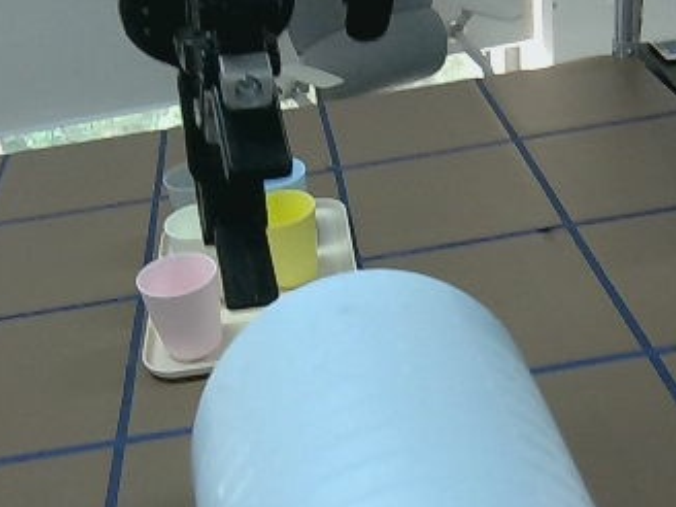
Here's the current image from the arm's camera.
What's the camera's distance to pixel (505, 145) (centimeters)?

125 centimeters.

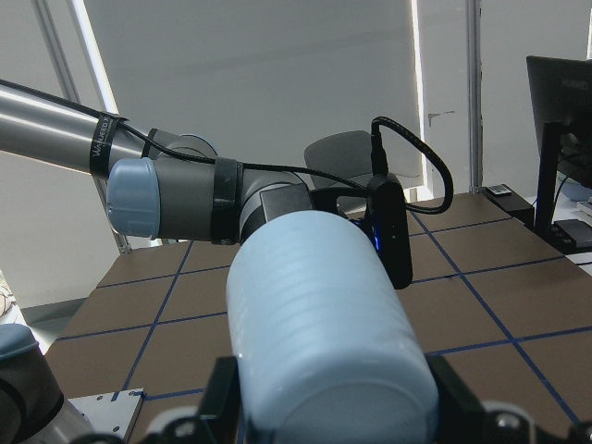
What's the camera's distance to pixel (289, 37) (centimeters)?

206 centimeters.

